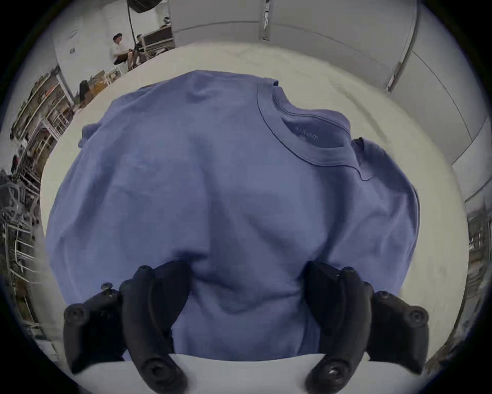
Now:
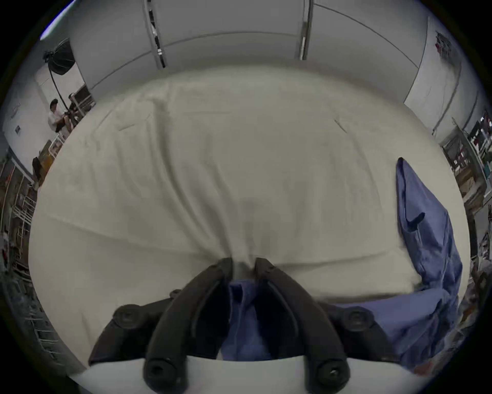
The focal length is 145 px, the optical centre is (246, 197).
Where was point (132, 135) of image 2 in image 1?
[322, 85]
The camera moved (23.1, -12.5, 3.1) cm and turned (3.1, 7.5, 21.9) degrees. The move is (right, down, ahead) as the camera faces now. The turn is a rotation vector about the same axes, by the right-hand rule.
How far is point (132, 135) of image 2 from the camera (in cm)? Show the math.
In image 1: (322, 85)
Lens distortion: too large to triangulate
Estimated depth ≈ 18.9 cm
